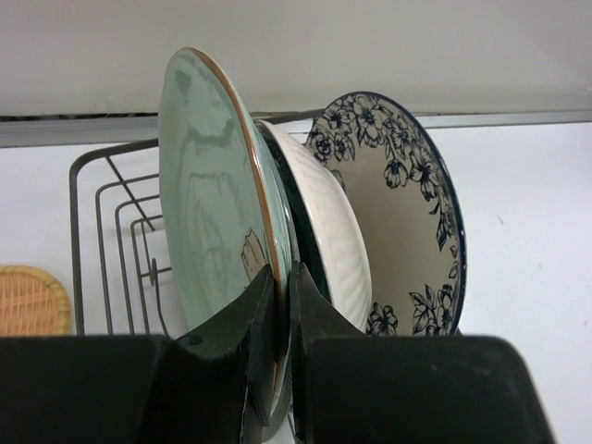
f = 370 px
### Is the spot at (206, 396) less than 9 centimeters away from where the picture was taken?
Yes

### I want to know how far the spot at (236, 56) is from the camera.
Approximately 42.5 centimeters

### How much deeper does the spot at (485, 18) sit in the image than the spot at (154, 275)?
Approximately 5.7 centimeters

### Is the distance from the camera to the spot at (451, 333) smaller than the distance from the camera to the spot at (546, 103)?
Yes

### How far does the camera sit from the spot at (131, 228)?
Approximately 39.2 centimeters

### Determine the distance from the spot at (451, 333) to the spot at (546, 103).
Approximately 54.4 centimeters

